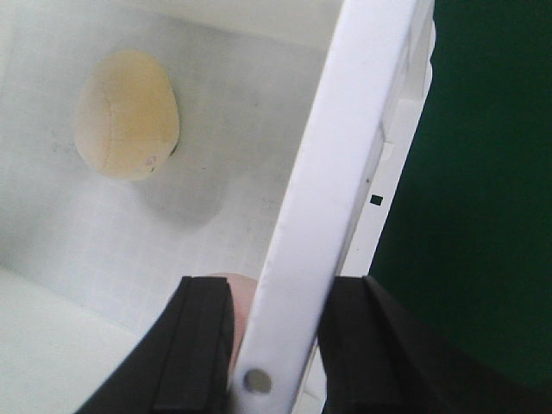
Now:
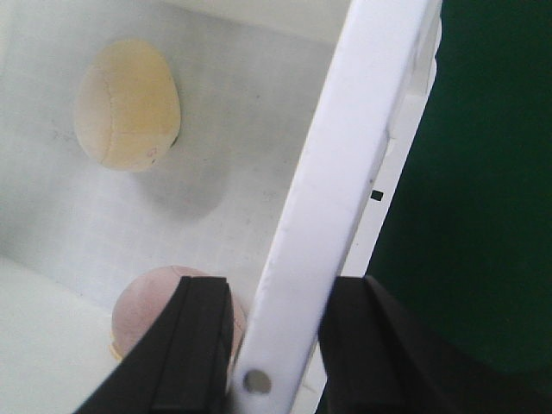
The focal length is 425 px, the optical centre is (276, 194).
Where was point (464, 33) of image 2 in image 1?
[459, 41]
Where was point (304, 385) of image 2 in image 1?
[306, 390]
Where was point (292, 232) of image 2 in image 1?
[290, 229]
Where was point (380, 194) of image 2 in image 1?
[379, 199]
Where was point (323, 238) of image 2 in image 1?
[320, 235]
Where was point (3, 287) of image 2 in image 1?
[2, 297]
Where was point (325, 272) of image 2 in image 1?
[323, 271]
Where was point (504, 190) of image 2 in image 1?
[501, 195]
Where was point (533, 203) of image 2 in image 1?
[530, 208]
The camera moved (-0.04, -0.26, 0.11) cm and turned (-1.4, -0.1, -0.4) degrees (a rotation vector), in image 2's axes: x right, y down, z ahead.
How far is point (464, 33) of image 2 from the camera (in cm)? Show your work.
Same point in image 1: (459, 41)
Lens distortion: small
Without the rotation = (459, 41) rotated by (1.4, 0.1, 0.4) degrees = (463, 30)
Disparity in y = 30 - 33 = -3 px, too small to triangulate
Depth by eye: about 29.3 cm
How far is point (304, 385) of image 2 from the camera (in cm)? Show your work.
Same point in image 1: (306, 390)
Lens distortion: small
Without the rotation = (306, 390) rotated by (1.4, 0.1, 0.4) degrees = (305, 378)
Disparity in y = 378 - 385 = -7 px, too small to triangulate
Depth by eye: about 25.3 cm
